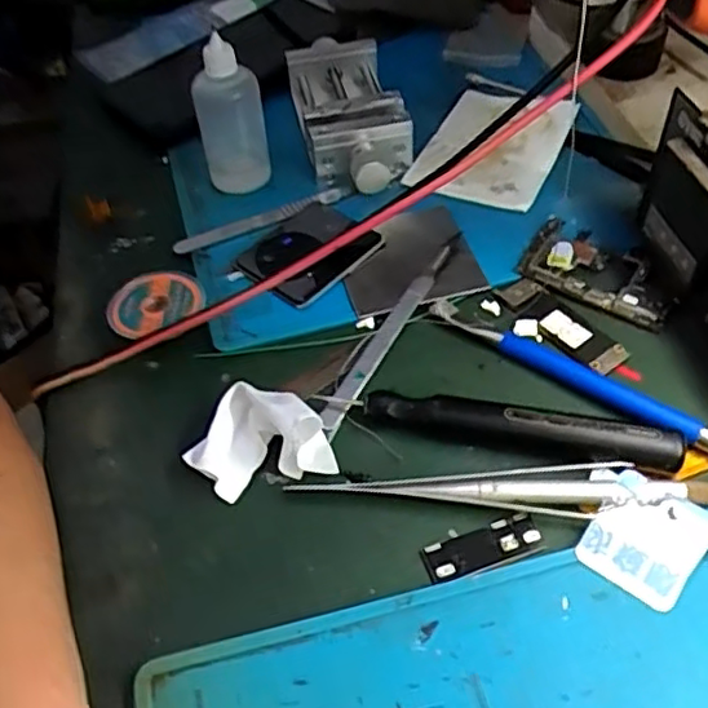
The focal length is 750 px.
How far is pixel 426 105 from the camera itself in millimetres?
421

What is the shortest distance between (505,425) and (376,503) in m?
0.060

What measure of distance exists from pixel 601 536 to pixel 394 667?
87mm

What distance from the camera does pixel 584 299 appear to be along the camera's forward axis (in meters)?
0.351

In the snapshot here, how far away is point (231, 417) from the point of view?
0.310 meters

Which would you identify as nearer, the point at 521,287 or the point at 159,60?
the point at 521,287

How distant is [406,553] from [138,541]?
0.102 metres

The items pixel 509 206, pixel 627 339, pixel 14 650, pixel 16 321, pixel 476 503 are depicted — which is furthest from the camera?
pixel 16 321

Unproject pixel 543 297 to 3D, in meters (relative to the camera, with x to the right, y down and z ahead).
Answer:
(0.089, -0.026, 0.353)

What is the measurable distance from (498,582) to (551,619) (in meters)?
0.022

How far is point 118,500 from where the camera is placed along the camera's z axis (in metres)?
0.298

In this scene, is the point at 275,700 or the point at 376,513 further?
the point at 376,513

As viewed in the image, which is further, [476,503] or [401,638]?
[476,503]

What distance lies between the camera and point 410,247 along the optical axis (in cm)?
42.2

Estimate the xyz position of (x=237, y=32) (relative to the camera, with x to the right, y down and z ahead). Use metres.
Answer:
(-0.080, -0.220, 0.513)

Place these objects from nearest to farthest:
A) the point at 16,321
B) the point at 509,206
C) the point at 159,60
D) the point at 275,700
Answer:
the point at 275,700
the point at 509,206
the point at 159,60
the point at 16,321

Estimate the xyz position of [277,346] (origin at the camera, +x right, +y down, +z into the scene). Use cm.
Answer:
(-3.6, -0.3, 34.6)

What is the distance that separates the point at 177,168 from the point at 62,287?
10.6 cm

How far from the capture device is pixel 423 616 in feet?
0.852

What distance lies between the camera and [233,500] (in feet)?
0.979

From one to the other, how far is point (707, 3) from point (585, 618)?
0.205 m

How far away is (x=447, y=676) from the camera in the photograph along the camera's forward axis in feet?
0.810

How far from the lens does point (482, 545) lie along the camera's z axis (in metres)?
0.277
